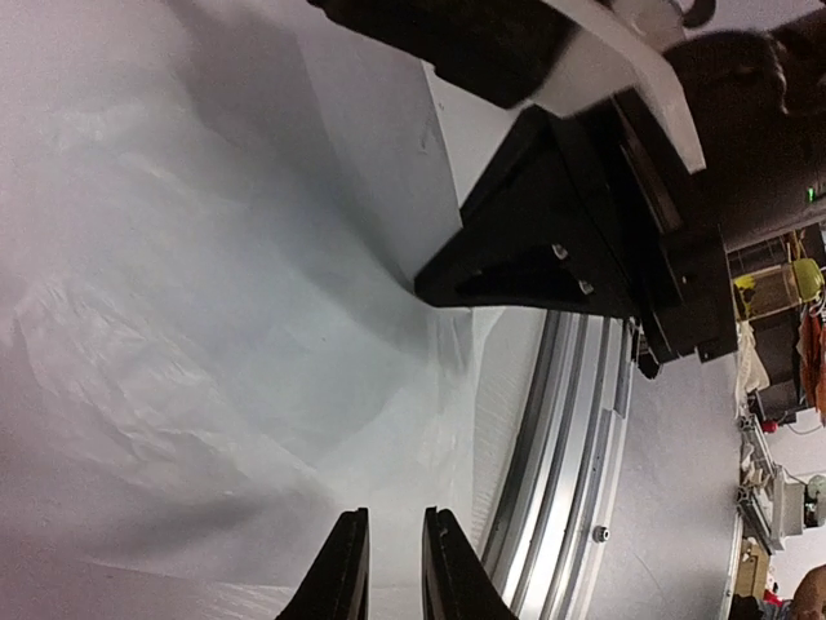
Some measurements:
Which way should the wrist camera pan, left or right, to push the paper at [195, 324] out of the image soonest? Right
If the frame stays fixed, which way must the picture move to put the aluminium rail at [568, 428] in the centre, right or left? Left
